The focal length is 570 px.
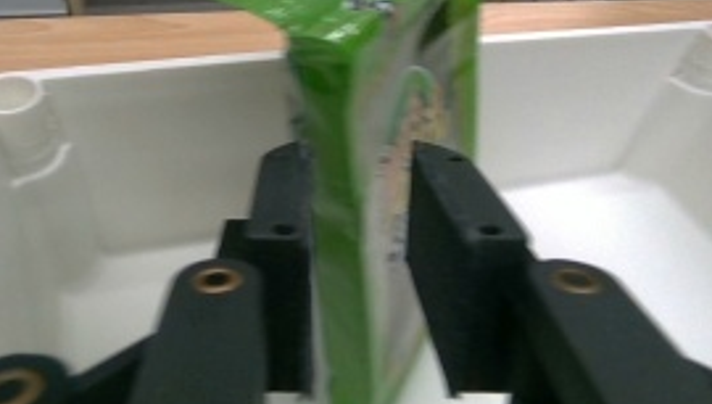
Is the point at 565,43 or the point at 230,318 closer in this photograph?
the point at 230,318

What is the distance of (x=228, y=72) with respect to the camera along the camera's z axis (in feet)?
0.574

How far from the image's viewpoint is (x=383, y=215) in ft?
0.392

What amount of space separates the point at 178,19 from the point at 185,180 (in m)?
0.197

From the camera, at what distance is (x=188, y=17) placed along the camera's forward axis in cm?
35.7

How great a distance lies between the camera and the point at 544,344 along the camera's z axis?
0.226 ft

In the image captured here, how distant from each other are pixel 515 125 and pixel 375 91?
164 millimetres

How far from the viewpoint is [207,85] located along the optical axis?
0.574ft

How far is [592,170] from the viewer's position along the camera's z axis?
0.291m

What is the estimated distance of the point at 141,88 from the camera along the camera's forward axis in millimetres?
166

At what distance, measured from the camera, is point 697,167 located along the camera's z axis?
10.88 inches

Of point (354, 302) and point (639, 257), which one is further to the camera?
point (639, 257)

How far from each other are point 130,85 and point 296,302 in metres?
0.115

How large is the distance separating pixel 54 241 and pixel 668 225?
261 mm

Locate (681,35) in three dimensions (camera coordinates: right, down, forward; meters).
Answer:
(0.137, -0.071, 0.249)

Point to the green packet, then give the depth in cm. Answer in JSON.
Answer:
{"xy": [386, 106], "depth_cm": 10.6}

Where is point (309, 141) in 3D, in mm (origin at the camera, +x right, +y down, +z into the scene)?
(-8, -10, 96)

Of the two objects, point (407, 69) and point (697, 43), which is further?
point (697, 43)
